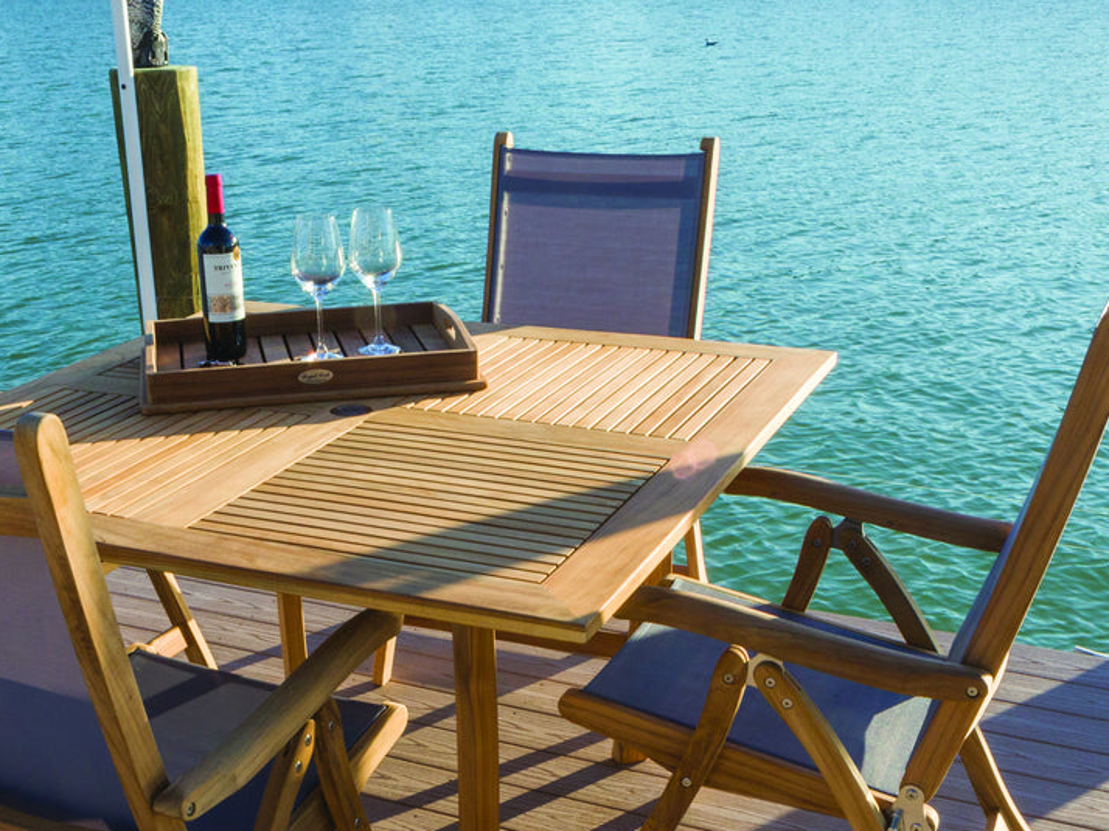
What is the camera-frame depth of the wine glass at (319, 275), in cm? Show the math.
Edges: (317, 212), (317, 360)
Physical size across the line of sight ≈ 25.2 cm
Apparent size = 360 - 212 = 148 px
Focal length ≈ 1370 px
Distance from the camera = focal length · physical size / apparent size = 1370 · 25.2 / 148 = 233.3 cm
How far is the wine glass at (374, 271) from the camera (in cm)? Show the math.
Edges: (375, 207), (375, 355)
Physical size across the line of sight ≈ 25.8 cm
Apparent size = 355 - 207 = 148 px
Distance from the camera = focal length · physical size / apparent size = 1370 · 25.8 / 148 = 238.8 cm
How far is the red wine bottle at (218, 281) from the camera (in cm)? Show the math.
Edges: (212, 174), (229, 363)
Physical size across the line of sight ≈ 31.5 cm
Apparent size = √((229 - 212)² + (363 - 174)²) = 190 px
Distance from the camera = focal length · physical size / apparent size = 1370 · 31.5 / 190 = 227.1 cm
